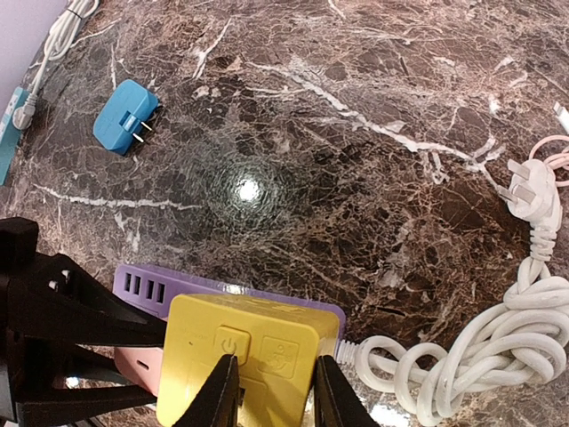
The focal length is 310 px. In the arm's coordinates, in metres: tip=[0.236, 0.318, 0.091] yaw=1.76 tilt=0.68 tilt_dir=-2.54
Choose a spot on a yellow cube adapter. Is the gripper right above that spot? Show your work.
Yellow cube adapter: at (277, 340)
Spot straight below the gripper: (277, 369)
Gap right in the image ≈ 0.001 m
Gap up in the image ≈ 0.011 m
Image right, in the arm's axes = (cos(yaw), sin(yaw)) = (cos(1.76), sin(1.76)) = (-0.188, 0.982)
Image up, in the arm's axes = (-sin(yaw), cos(yaw)) = (-0.982, -0.188)
Move = gap right × image right + gap up × image up = 0.001 × (-0.188, 0.982) + 0.011 × (-0.982, -0.188) = (-0.011, -0.001) m
New position = tip + move = (0.236, 0.318) + (-0.011, -0.001) = (0.225, 0.317) m
Distance to move = √((-0.011)² + (-0.001)²) = 0.011 m
Lined up (within 0.02 m)? 0.011 < 0.02, so yes
